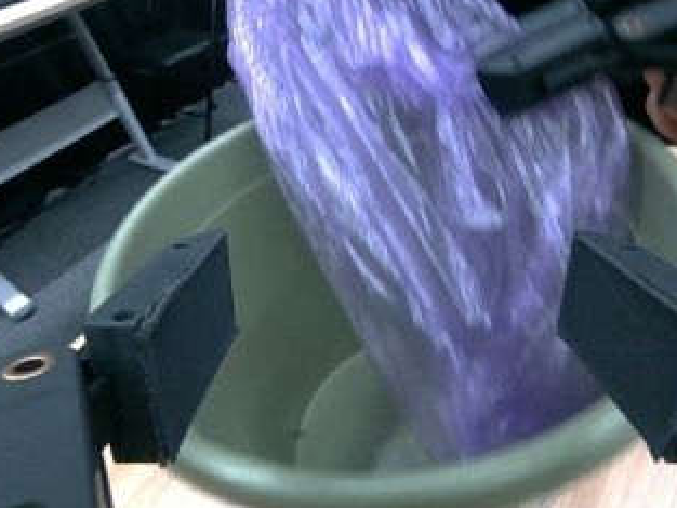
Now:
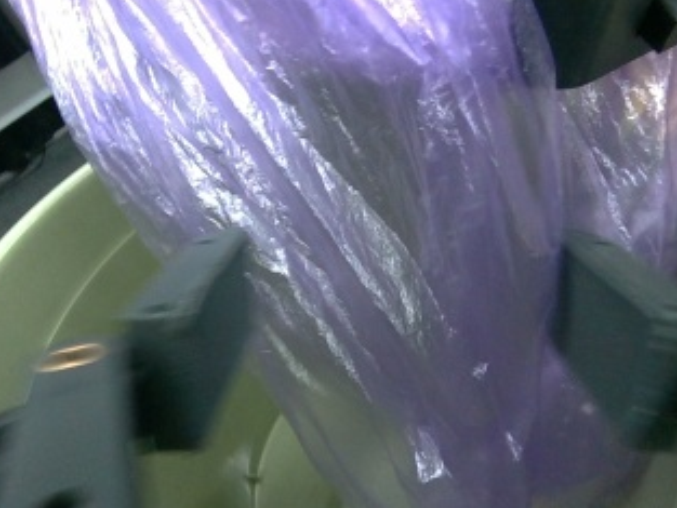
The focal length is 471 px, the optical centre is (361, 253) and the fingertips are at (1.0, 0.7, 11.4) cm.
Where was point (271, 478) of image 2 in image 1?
[311, 433]
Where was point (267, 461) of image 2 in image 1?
[308, 418]
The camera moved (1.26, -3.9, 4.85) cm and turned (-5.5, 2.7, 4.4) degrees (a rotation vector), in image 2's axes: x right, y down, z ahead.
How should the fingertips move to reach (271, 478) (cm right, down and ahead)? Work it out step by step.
Match in image 1: (311, 433)
Lens distortion: small
Without the rotation = (311, 433) rotated by (5.5, -2.7, -4.4) degrees = (302, 388)
Disparity in y = 388 - 478 = -90 px
Pixels from centre = 388 - 253 = 135 px
Depth = (focal length * move down - pixels from centre * move ahead) / disparity = (471 * (-3.9) - 135 * 4.85) / (-90) = (-1836.9 - 654.75) / (-90) = -2491.65 / (-90) = 27.7 cm
Right of the camera = (x - centre x) * depth / focal length = (271 - 361) * 27.7 / 471 = -5.3 cm
Down from the camera = (y - centre y) * depth / focal length = (478 - 253) * 27.7 / 471 = 13.2 cm
Offset = (right, down, depth) - fingertips = (-5.3, 13.2, 27.7) - (1.0, 0.7, 11.4) = (-6.3, 12.5, 16.3) cm
Between the fingers? no
